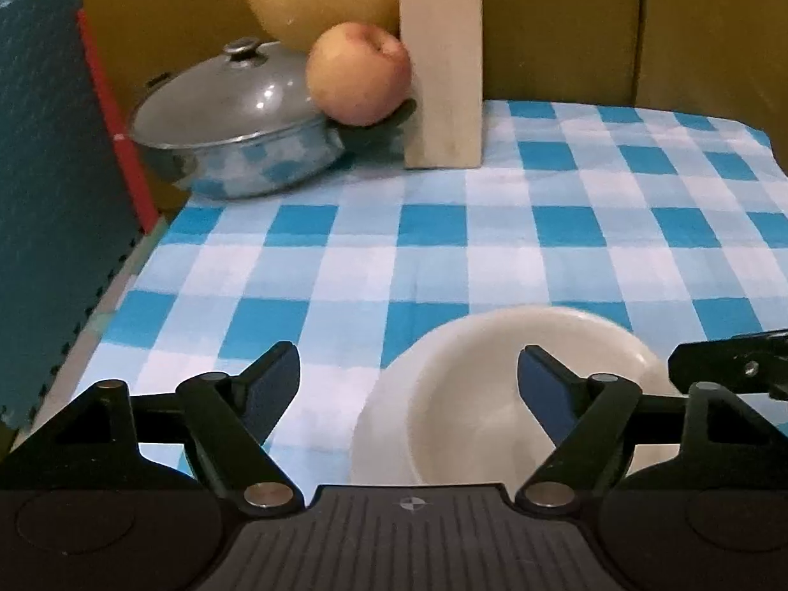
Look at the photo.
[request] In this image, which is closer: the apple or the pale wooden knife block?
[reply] the apple
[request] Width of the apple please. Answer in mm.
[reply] about 82 millimetres
